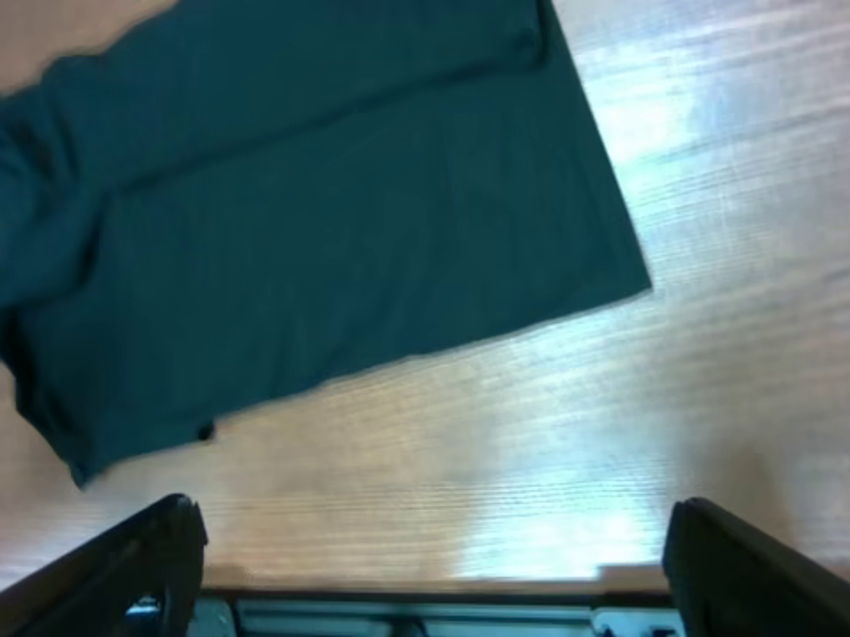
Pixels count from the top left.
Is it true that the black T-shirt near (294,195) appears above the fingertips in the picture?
Yes.
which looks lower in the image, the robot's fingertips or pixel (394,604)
Pixel (394,604).
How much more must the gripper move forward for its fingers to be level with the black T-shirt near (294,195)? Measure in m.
About 0.380m.
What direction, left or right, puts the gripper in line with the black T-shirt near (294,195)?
Left.
